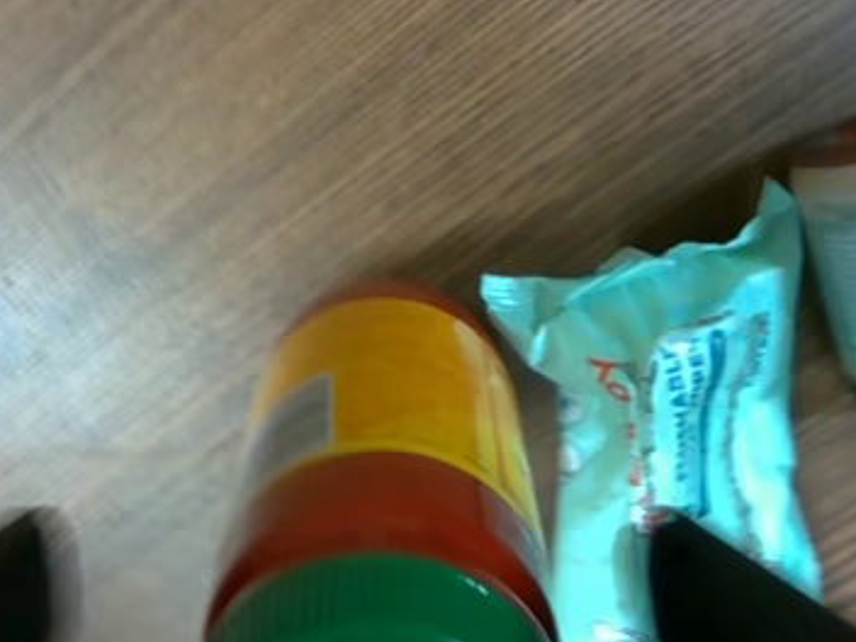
Relative to the jaws and in their own frame, the green-lidded jar near [370, 628] is 0.2 cm to the right, 0.1 cm down and 1.0 cm back.
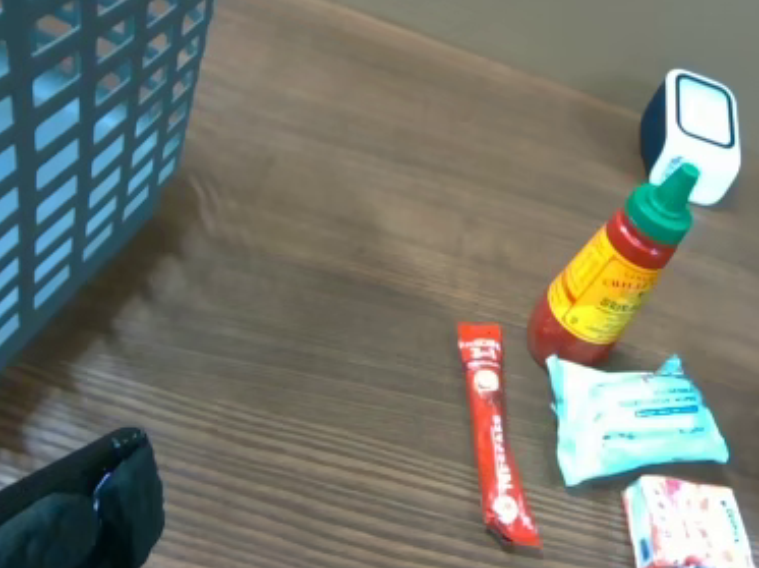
Relative to the jaws and in their own frame, the orange-and-white packet near [684, 514] is 12.8 cm to the right, 26.5 cm down and 21.8 cm forward.
